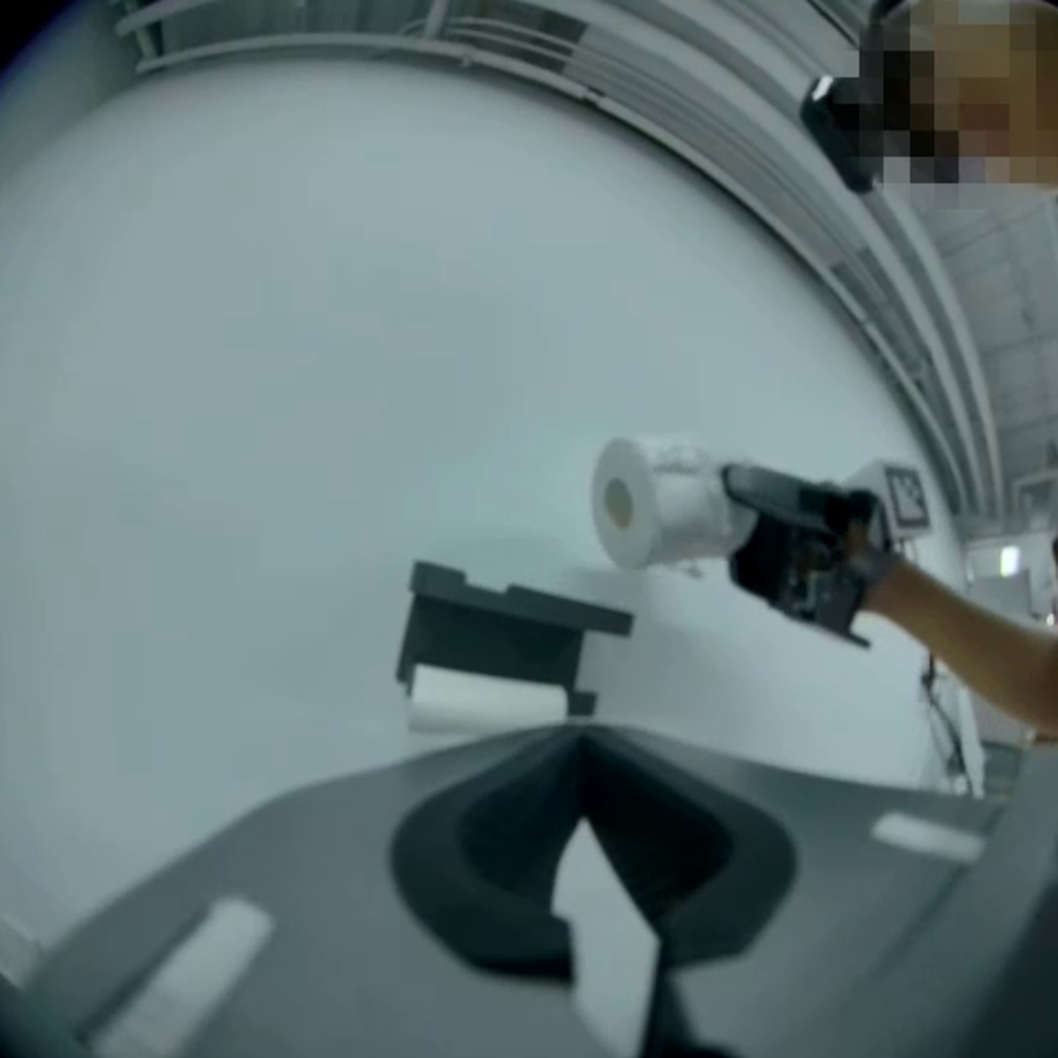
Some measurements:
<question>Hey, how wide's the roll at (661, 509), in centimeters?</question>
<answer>Looks like 11.2 centimeters.</answer>
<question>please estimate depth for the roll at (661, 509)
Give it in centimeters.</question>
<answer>It's roughly 21.8 centimeters from the lens.</answer>
